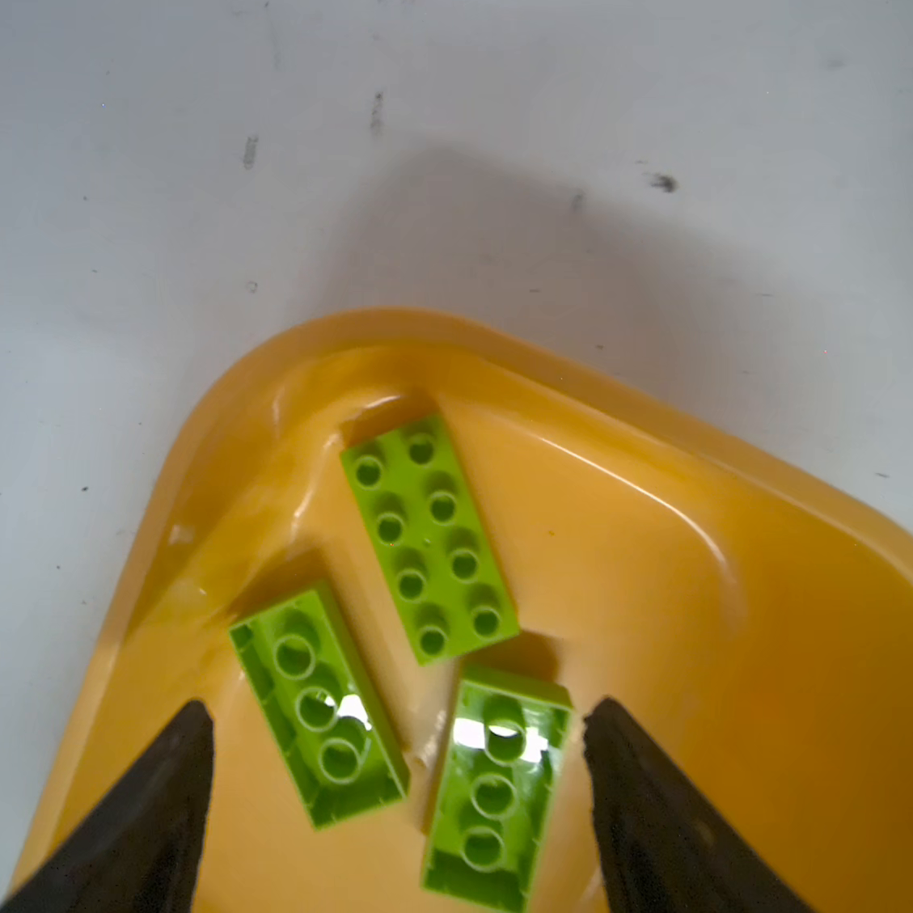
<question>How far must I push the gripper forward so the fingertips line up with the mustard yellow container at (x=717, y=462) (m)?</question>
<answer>0.019 m</answer>
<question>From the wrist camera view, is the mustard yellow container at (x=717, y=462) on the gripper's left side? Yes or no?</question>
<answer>no</answer>
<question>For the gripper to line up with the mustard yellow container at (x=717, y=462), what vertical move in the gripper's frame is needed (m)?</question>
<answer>up by 0.038 m</answer>
